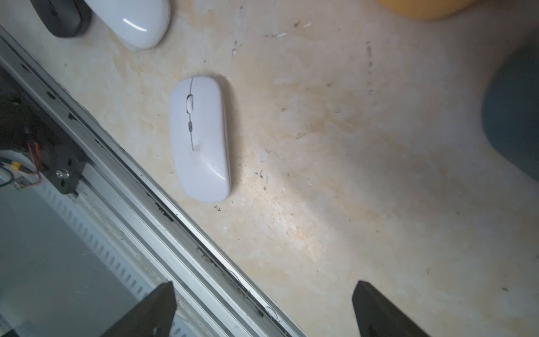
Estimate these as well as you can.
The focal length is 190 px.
The gripper should point straight at the black mouse at (x=64, y=15). How far must it move in each in-plane direction? Answer: 7.7 in left / 5.4 in up
How far is it from the fingertips to the white mouse at (x=197, y=122)? Answer: 5.4 in
What's the forward offset of the black mouse at (x=64, y=15) from the fingertips along the tool axis? Answer: 6.4 in
